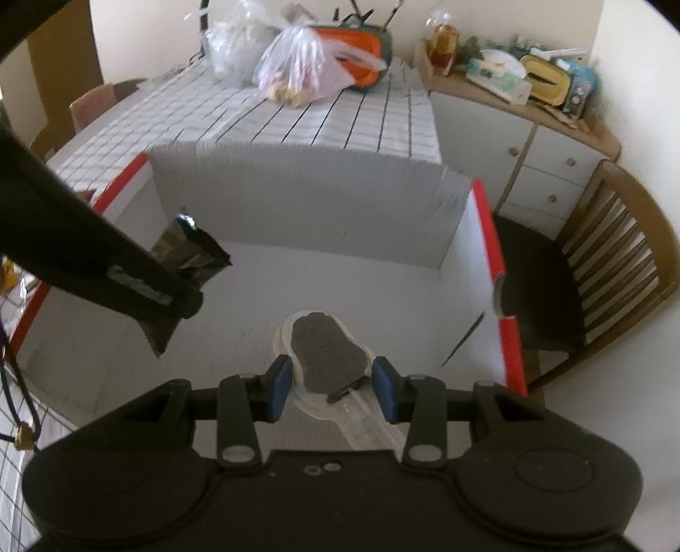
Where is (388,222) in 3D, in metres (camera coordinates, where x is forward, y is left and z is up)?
(0.254, -0.044, 0.055)

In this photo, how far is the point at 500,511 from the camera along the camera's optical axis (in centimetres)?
3.7

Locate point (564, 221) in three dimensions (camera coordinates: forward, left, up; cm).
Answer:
(78.0, -71.4, 21.2)

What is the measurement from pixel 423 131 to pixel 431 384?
49.7 cm

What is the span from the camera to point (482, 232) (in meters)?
0.18

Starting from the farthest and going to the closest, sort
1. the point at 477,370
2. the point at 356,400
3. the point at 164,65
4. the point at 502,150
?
the point at 164,65 > the point at 502,150 > the point at 477,370 > the point at 356,400

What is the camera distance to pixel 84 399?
17.6 centimetres

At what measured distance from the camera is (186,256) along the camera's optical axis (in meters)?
0.16

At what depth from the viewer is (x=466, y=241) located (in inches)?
8.46

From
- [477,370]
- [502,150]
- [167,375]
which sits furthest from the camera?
[502,150]

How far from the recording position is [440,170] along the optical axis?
0.21 meters

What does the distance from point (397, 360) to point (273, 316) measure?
10.4cm

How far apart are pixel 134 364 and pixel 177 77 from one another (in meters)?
0.81

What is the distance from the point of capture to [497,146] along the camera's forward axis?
67.0 centimetres

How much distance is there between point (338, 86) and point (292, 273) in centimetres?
38.1

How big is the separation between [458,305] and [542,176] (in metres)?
0.75

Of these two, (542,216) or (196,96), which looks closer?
(196,96)

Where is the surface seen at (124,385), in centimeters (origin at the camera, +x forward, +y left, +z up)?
(20.6, 16.9, -7.7)

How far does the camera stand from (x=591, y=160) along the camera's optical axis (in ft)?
1.96

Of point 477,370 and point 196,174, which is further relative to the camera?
point 196,174

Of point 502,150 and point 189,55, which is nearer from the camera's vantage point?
point 502,150

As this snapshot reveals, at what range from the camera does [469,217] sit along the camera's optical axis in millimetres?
212

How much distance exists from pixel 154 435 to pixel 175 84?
87.6 cm
